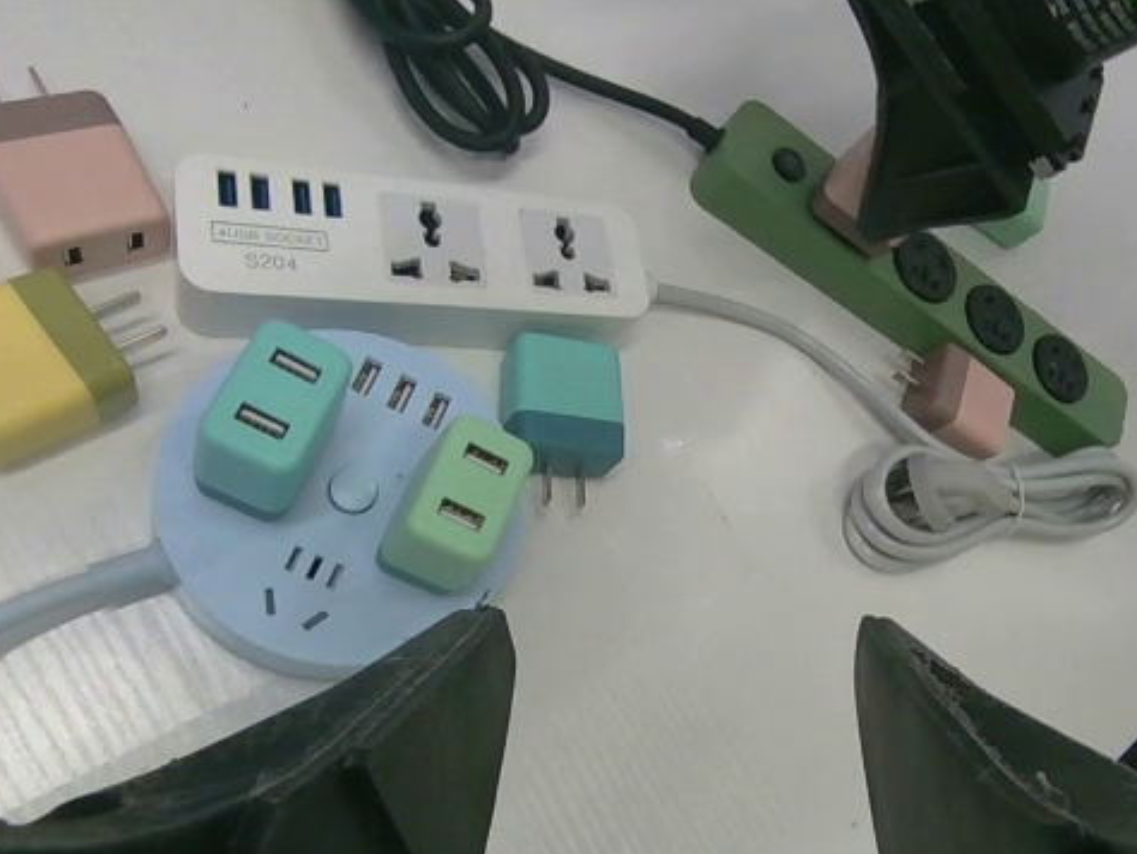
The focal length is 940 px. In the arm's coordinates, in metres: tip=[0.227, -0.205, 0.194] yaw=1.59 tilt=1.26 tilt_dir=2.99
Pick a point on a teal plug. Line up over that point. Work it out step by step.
Teal plug: pixel (269, 421)
Where the gripper would land: (429, 732)
Error right in the image ≈ -0.063 m
Error up in the image ≈ 0.066 m
Image right, in the arm's axes = (cos(yaw), sin(yaw)) = (cos(1.59), sin(1.59)) = (-0.019, 1.000)
Image up, in the arm's axes = (-sin(yaw), cos(yaw)) = (-1.000, -0.019)
Move = error right × image right + error up × image up = -0.063 × (-0.019, 1.000) + 0.066 × (-1.000, -0.019) = (-0.065, -0.064) m
Target = tip + move = (0.227, -0.205) + (-0.065, -0.064) = (0.162, -0.269) m
Length of the move = √((-0.065)² + (-0.064)²) = 0.091 m
Lined up already (within 0.02 m)? 0.091 ≥ 0.02, so no
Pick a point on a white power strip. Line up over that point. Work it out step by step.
White power strip: pixel (423, 262)
Where the gripper would land: (429, 732)
Error right in the image ≈ -0.025 m
Error up in the image ≈ 0.151 m
Image right, in the arm's axes = (cos(yaw), sin(yaw)) = (cos(1.59), sin(1.59)) = (-0.019, 1.000)
Image up, in the arm's axes = (-sin(yaw), cos(yaw)) = (-1.000, -0.019)
Move = error right × image right + error up × image up = -0.025 × (-0.019, 1.000) + 0.151 × (-1.000, -0.019) = (-0.151, -0.028) m
Target = tip + move = (0.227, -0.205) + (-0.151, -0.028) = (0.076, -0.233) m
Length of the move = √((-0.151)² + (-0.028)²) = 0.154 m
Lined up already (within 0.02 m)? 0.154 ≥ 0.02, so no
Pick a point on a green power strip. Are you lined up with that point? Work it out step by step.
Green power strip: pixel (759, 181)
Where the gripper would land: (429, 732)
Error right in the image ≈ 0.108 m
Error up in the image ≈ 0.235 m
Image right, in the arm's axes = (cos(yaw), sin(yaw)) = (cos(1.59), sin(1.59)) = (-0.019, 1.000)
Image up, in the arm's axes = (-sin(yaw), cos(yaw)) = (-1.000, -0.019)
Move = error right × image right + error up × image up = 0.108 × (-0.019, 1.000) + 0.235 × (-1.000, -0.019) = (-0.237, 0.104) m
Target = tip + move = (0.227, -0.205) + (-0.237, 0.104) = (-0.010, -0.101) m
Length of the move = √((-0.237)² + 0.104²) = 0.259 m
Lined up (within 0.02 m)? 0.259 ≥ 0.02, so no
